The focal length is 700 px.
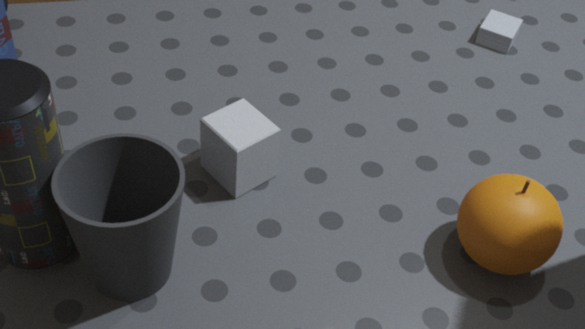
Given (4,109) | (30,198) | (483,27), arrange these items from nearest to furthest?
(4,109)
(30,198)
(483,27)

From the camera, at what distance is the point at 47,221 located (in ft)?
1.40

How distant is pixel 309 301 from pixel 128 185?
138mm

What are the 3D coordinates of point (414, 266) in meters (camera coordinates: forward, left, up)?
(0.481, -0.083, -0.070)

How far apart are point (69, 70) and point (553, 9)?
0.49 meters

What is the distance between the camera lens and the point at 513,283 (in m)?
0.48

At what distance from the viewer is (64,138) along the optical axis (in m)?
0.54

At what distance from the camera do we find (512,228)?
1.447ft

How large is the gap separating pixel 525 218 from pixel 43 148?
11.53 inches

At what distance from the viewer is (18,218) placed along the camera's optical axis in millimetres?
415

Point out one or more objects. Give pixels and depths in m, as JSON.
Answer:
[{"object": "cup", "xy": [122, 195], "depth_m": 0.452}, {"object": "can", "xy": [29, 169], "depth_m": 0.392}, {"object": "block", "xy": [239, 147], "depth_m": 0.480}]

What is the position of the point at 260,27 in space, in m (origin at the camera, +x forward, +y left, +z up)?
(0.669, 0.030, 0.130)

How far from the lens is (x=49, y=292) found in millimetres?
443

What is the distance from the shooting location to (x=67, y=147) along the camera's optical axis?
53.5 cm

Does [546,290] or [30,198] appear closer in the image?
[30,198]

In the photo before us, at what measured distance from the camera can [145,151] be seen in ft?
1.41

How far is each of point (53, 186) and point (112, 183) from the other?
56mm

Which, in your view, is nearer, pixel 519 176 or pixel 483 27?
pixel 519 176
